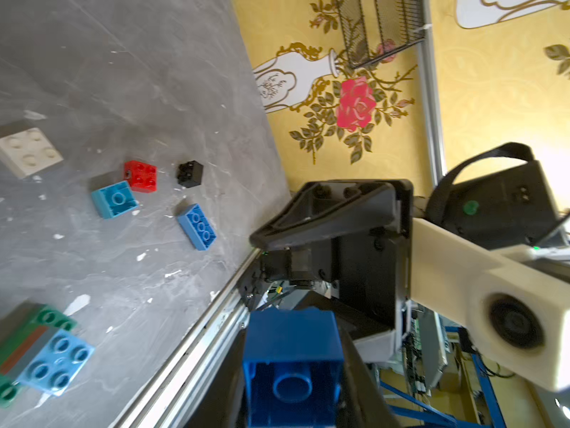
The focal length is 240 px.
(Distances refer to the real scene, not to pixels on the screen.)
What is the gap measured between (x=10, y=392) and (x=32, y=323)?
0.153 ft

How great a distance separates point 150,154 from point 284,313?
0.332 metres

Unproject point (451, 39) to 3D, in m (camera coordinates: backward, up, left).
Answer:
(-0.516, 0.362, -0.370)

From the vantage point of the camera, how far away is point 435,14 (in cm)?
50.9

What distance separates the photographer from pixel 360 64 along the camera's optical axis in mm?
593

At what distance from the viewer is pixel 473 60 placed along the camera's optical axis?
0.519 meters

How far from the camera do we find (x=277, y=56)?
0.659 meters

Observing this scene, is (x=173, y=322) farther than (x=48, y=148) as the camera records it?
Yes

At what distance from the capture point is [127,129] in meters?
0.313

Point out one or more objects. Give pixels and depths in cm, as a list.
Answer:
- white square [26,152]: 21.2 cm
- dark blue square lego brick [292,356]: 7.4 cm

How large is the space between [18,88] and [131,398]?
1.064 ft

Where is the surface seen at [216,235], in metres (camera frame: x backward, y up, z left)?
(-0.435, -0.036, 0.123)

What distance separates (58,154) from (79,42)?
14.4 cm

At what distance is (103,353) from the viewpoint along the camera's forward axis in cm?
26.2

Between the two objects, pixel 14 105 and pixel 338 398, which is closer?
pixel 338 398

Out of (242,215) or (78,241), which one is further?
(242,215)

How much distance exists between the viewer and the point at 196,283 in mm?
382

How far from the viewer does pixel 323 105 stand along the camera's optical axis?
67.4 centimetres
